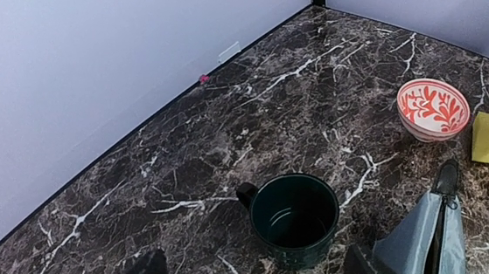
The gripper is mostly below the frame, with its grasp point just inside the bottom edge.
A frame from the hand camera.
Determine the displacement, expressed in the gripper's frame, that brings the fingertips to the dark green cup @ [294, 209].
Right by 4.8 centimetres, down by 16.5 centimetres, forward by 20.0 centimetres.
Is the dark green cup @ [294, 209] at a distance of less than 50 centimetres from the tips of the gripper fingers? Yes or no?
Yes.
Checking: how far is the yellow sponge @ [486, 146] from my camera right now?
32.7 centimetres.
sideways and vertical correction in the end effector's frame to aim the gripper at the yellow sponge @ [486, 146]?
Right by 32.6 centimetres, down by 9.7 centimetres.
